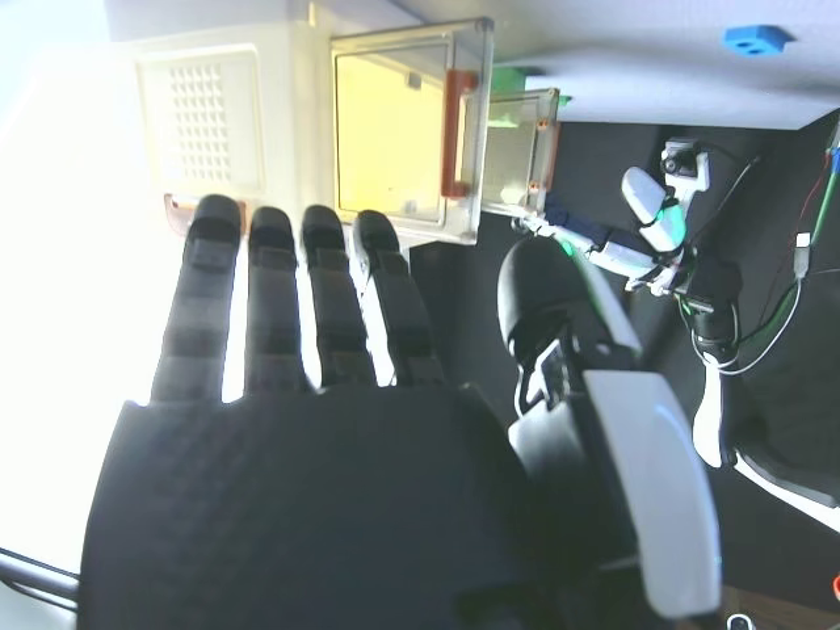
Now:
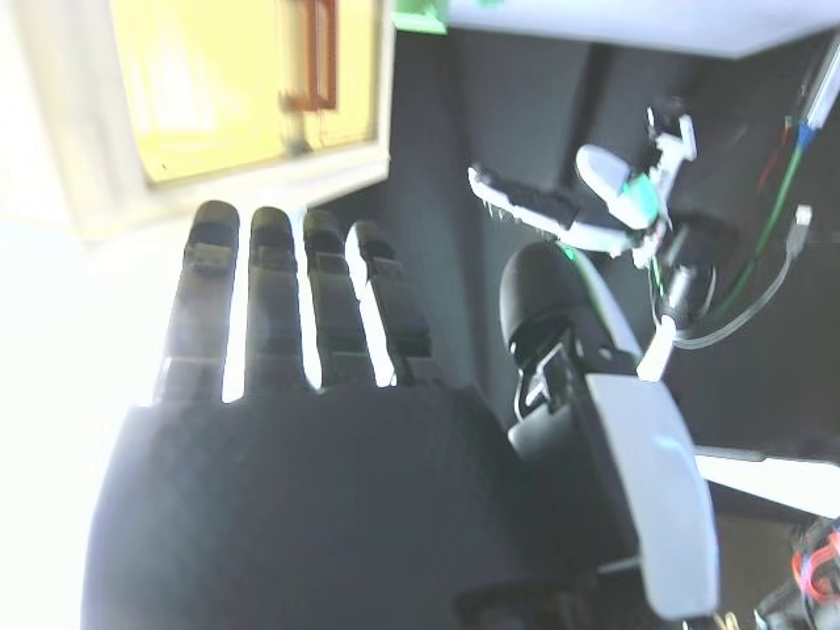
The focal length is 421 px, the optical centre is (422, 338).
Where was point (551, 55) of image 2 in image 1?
[623, 137]
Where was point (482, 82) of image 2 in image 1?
[561, 161]
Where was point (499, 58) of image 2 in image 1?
[576, 141]
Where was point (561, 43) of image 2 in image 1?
[631, 127]
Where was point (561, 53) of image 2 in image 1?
[631, 134]
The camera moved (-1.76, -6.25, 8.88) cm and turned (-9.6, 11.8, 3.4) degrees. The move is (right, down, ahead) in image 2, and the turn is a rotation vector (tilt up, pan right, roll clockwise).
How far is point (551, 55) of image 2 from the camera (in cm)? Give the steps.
Same point in image 1: (623, 137)
Lens distortion: too large to triangulate
Estimated depth ≈ 67.9 cm
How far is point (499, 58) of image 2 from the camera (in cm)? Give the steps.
Same point in image 1: (576, 141)
Lens distortion: too large to triangulate
Estimated depth ≈ 70.0 cm
